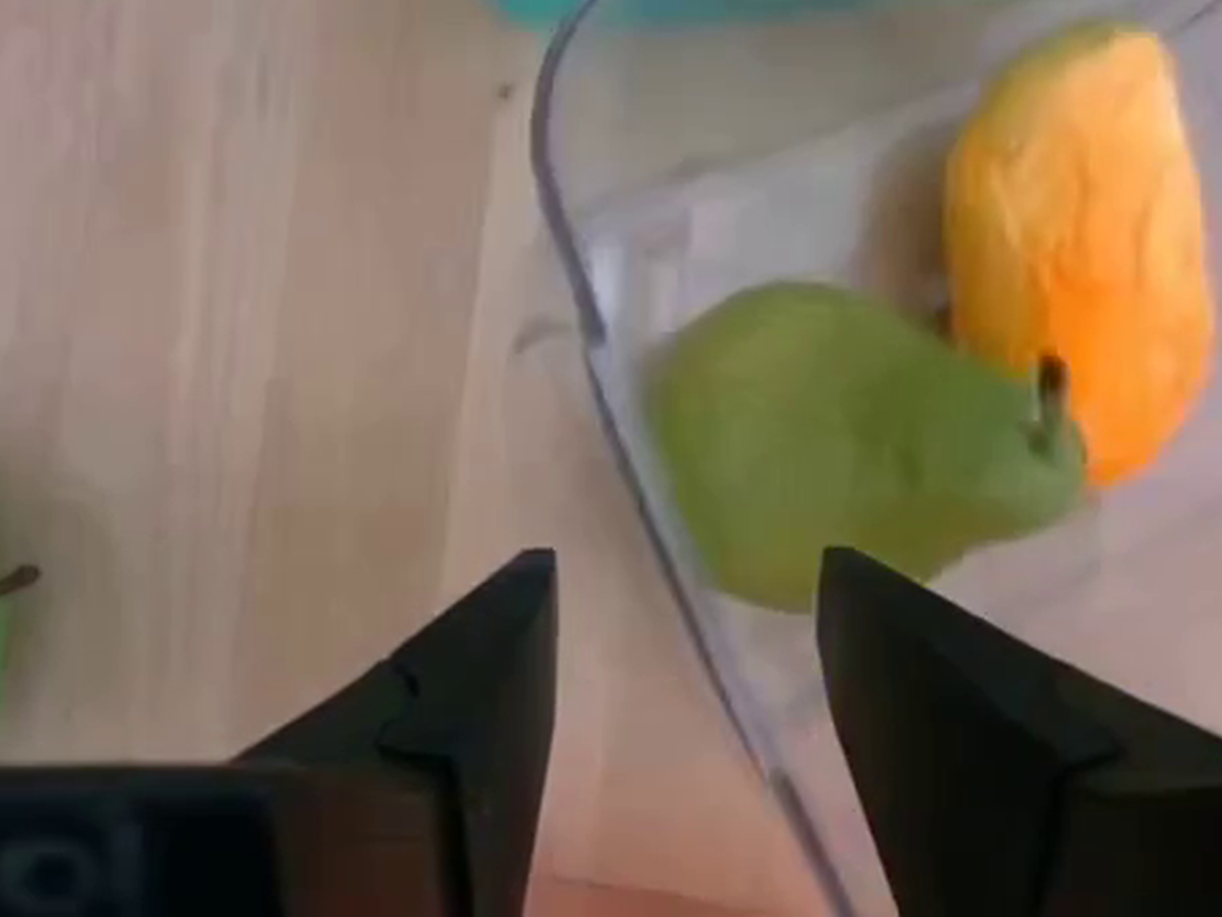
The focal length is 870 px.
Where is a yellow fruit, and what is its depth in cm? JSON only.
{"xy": [1072, 187], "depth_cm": 19.4}
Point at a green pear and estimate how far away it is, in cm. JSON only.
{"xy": [851, 435], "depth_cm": 17.6}
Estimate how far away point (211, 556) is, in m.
0.203
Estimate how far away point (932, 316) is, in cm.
23.8
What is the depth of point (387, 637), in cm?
21.0
